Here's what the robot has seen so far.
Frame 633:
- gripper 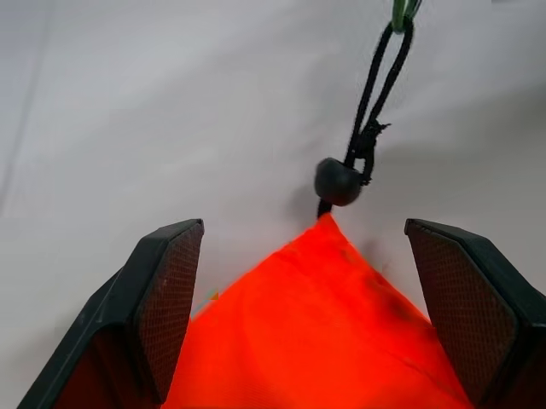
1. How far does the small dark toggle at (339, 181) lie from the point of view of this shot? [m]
The z-distance from the camera to the small dark toggle at (339, 181) is 0.116 m.
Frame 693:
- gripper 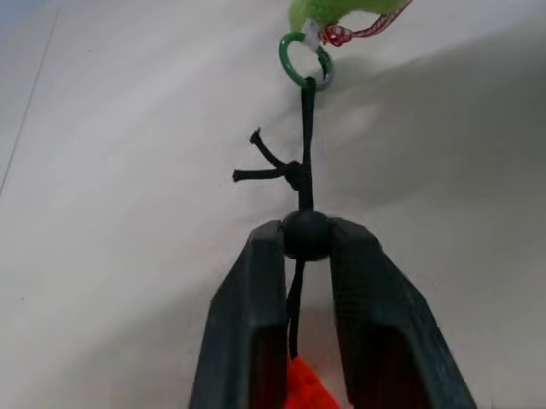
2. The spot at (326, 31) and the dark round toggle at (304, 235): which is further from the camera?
Between the spot at (326, 31) and the dark round toggle at (304, 235), the object deeper in the scene is the spot at (326, 31).
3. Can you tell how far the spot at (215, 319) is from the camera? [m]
The z-distance from the camera to the spot at (215, 319) is 0.065 m.
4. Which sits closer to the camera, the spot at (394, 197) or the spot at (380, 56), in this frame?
Of the two, the spot at (394, 197) and the spot at (380, 56), the one nearest the camera is the spot at (394, 197).
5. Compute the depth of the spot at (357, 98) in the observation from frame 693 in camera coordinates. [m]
The spot at (357, 98) in the observation from frame 693 has a depth from the camera of 0.151 m.
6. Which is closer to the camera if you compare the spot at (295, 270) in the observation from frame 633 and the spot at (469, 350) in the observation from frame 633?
In the depth comparison of the spot at (295, 270) in the observation from frame 633 and the spot at (469, 350) in the observation from frame 633, the closer one is the spot at (469, 350) in the observation from frame 633.
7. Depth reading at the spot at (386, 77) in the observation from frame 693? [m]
The distance between the lens and the spot at (386, 77) in the observation from frame 693 is 0.151 m.
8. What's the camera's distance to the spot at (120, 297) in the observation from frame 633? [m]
The image puts the spot at (120, 297) in the observation from frame 633 at a depth of 0.060 m.
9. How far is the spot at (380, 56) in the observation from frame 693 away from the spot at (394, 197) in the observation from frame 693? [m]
The distance separating the spot at (380, 56) in the observation from frame 693 and the spot at (394, 197) in the observation from frame 693 is roughly 0.077 m.
